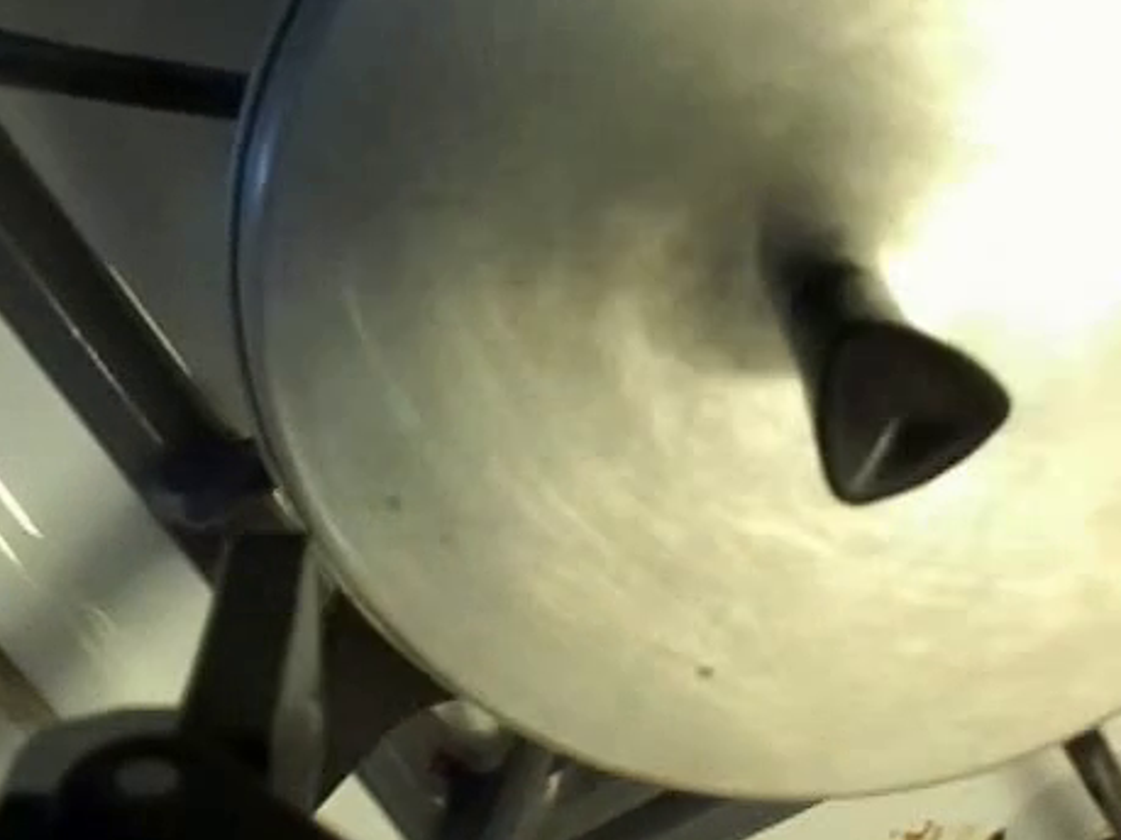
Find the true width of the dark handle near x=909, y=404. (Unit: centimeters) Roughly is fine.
I'd estimate 2 centimeters.
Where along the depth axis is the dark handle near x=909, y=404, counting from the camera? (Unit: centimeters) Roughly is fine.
Estimated at 20 centimeters.
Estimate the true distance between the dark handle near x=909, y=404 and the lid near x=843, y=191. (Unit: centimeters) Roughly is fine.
The distance is about 3 centimeters.
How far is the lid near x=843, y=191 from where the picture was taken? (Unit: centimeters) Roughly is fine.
Depth: 22 centimeters.
